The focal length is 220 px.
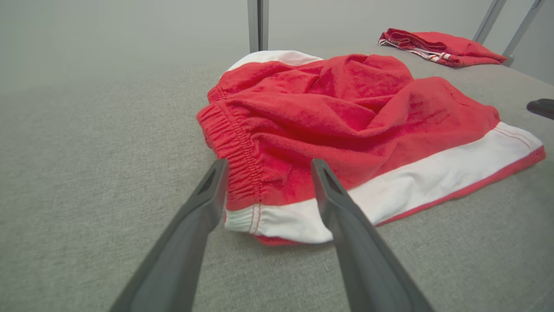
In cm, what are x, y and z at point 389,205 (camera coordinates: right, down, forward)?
(8.4, 3.6, 16.0)

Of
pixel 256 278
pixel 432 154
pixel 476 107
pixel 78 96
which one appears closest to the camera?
pixel 256 278

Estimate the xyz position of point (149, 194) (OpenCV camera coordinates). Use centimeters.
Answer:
(-9.9, 3.0, 16.9)

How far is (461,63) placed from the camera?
0.358m

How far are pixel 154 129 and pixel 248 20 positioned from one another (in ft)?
1.875

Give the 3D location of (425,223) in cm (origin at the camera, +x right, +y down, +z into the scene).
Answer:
(11.4, 5.2, 16.5)

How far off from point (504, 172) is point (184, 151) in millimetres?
301

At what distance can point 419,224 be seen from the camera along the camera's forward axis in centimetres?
16.5

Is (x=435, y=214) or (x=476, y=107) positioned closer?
(x=435, y=214)

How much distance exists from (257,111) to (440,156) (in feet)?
0.574

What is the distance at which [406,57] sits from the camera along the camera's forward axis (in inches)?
15.65

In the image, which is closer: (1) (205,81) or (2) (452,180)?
(2) (452,180)

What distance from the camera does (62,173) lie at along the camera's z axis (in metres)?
0.179

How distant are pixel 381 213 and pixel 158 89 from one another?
1.000 ft

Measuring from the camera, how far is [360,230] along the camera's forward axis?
67 mm

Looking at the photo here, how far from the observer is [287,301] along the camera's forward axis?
129mm

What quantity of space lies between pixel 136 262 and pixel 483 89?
0.477 m

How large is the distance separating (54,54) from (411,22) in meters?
1.193

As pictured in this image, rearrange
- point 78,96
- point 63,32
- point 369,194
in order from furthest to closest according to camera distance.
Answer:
1. point 63,32
2. point 78,96
3. point 369,194

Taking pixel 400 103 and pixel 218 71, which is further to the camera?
pixel 218 71

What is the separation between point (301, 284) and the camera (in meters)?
0.135

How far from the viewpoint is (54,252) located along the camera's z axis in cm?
13.8

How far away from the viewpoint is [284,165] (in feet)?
0.459
